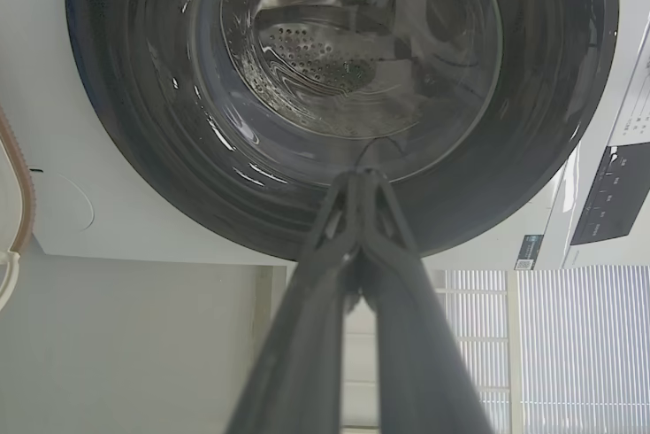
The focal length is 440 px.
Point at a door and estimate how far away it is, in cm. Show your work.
Pixel: (156, 117)
Endpoints: (74, 55), (613, 55)
Size in the image = 613 - 74 = 539 px
Real size ≈ 49.0 cm
Distance from the camera = focal length * real size / size in the image = 440 * 49.0 / 539 = 40.0 cm
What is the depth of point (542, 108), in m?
0.414
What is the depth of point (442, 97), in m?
0.463
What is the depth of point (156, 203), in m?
0.553
